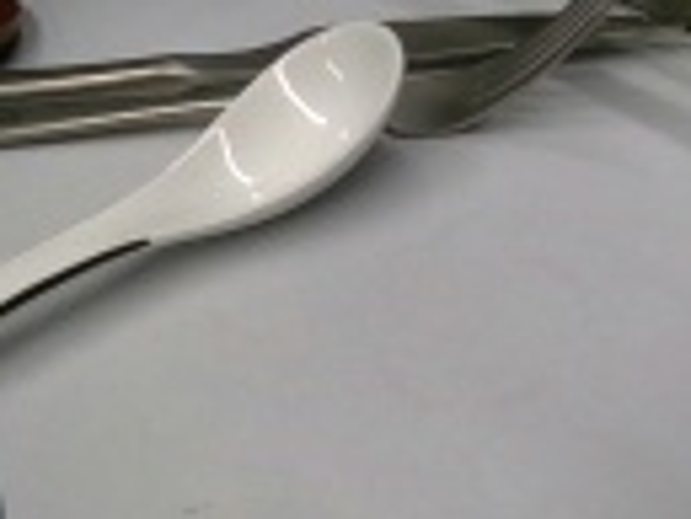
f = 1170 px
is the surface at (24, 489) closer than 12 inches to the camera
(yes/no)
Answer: yes
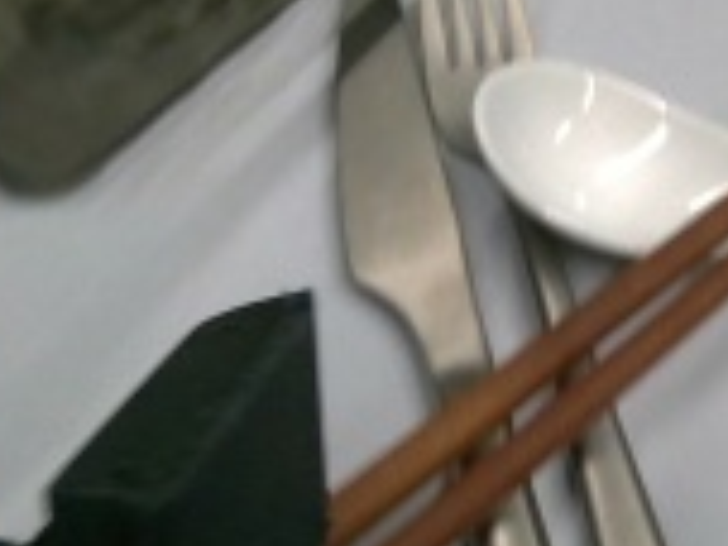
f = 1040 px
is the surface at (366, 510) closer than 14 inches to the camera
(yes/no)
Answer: yes
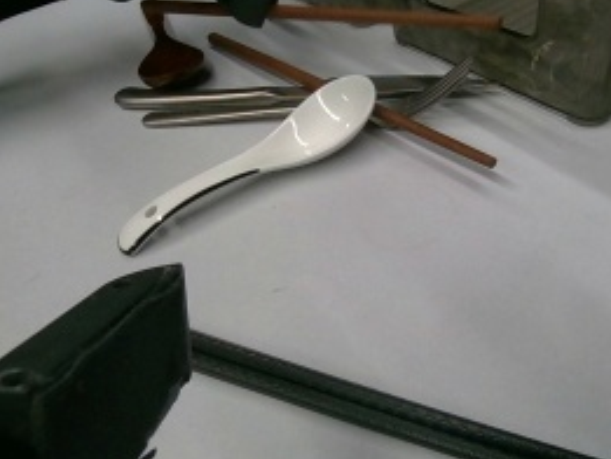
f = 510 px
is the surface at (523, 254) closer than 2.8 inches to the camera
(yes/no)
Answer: no
